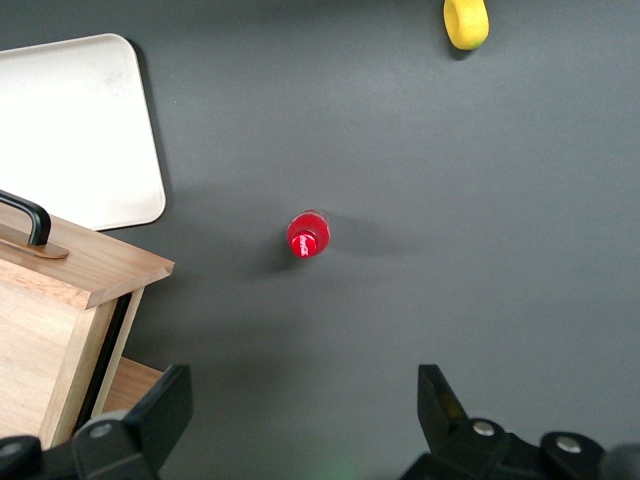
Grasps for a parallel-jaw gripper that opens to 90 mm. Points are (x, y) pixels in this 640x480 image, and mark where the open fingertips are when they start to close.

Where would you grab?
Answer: [[272, 232], [335, 234]]

